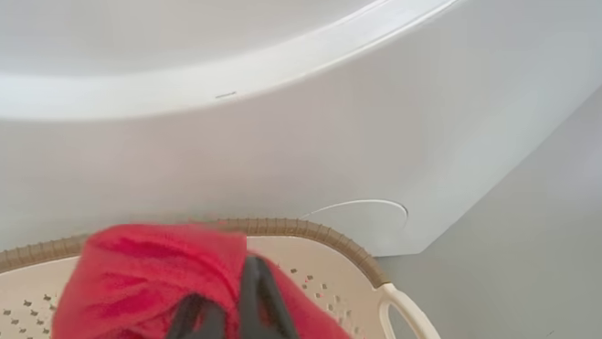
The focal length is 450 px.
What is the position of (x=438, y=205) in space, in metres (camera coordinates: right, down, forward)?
(0.097, 0.026, 0.328)

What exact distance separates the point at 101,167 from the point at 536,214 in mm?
507

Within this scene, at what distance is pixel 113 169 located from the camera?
22.2 centimetres

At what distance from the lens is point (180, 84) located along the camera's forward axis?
202 millimetres

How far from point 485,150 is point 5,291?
11.64 inches

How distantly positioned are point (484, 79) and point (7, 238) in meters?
0.280

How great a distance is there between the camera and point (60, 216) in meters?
0.240

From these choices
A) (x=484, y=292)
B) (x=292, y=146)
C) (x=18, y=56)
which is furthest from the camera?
(x=484, y=292)

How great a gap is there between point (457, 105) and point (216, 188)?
0.443 feet

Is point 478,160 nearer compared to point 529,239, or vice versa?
point 478,160

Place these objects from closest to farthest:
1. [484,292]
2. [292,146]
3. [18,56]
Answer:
[18,56] < [292,146] < [484,292]

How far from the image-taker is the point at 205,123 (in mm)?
215

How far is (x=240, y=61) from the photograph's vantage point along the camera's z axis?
0.202 m

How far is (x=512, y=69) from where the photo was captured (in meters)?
0.225

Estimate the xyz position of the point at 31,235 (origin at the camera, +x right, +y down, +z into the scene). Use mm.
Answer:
(-163, 40, 250)

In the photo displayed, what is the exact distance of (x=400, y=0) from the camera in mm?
194

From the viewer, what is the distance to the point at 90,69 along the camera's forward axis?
7.37 inches

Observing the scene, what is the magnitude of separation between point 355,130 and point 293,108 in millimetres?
39

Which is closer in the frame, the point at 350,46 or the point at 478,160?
the point at 350,46

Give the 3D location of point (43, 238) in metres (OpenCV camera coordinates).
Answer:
(-0.158, 0.042, 0.254)

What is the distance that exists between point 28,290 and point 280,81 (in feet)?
0.630

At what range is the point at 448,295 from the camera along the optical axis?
1.487 ft

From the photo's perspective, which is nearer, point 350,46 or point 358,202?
point 350,46
